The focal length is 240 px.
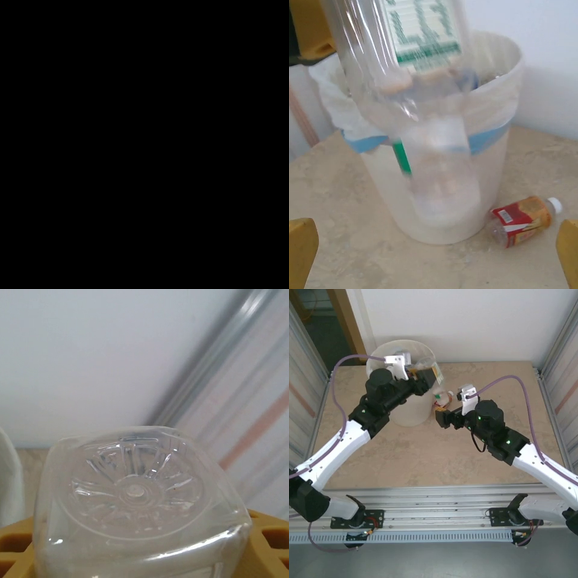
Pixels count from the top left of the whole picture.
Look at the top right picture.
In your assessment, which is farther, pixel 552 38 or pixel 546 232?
pixel 552 38

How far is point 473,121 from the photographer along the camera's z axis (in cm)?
24.0

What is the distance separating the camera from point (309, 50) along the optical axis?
5.05 inches

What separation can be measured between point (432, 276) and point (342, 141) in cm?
47.3

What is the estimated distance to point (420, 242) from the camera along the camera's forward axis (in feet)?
1.437

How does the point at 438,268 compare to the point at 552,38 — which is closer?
the point at 438,268

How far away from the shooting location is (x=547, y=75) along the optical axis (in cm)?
56.2

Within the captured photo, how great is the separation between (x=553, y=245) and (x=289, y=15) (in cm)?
46.2

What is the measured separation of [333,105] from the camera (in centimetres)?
26.0

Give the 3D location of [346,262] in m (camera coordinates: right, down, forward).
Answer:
(-0.153, 0.208, 0.424)

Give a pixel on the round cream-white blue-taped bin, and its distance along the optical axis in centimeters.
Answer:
(384, 194), 36.9 centimeters

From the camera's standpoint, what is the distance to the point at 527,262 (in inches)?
15.34

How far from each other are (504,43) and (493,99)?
0.155 m

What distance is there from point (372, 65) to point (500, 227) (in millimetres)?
355

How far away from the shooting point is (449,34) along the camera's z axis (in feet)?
0.325

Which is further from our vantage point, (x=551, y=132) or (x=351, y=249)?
(x=551, y=132)

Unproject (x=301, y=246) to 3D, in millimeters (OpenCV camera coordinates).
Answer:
(-47, 36, 86)

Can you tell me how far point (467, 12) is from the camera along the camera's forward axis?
588 millimetres
